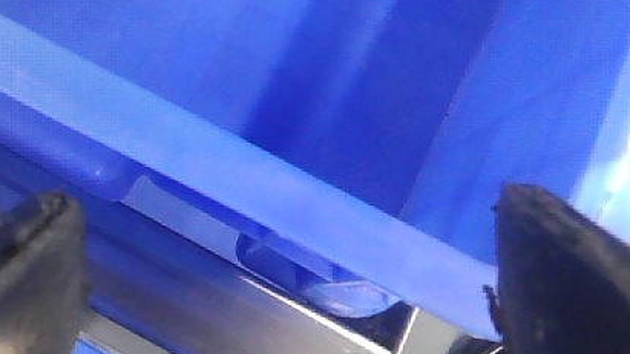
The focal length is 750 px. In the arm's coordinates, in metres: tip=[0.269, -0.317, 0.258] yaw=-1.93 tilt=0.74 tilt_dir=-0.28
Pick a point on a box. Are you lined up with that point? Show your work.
Box: at (249, 177)
Spot straight below the gripper: (290, 333)
Error right in the picture ≈ -0.008 m
Error up in the picture ≈ 0.027 m
Picture right, in the arm's axes = (cos(yaw), sin(yaw)) = (cos(-1.93), sin(-1.93)) = (-0.352, -0.936)
Picture up, in the arm's axes = (-sin(yaw), cos(yaw)) = (0.936, -0.352)
Move = error right * picture right + error up * picture up = -0.008 * (-0.352, -0.936) + 0.027 * (0.936, -0.352) = (0.028, -0.002) m
New position = tip + move = (0.269, -0.317) + (0.028, -0.002) = (0.297, -0.319) m
Length of the move = sqrt(0.028^2 + (-0.002)^2) = 0.028 m
Lined up (within 0.02 m)? 0.028 >= 0.02, so no
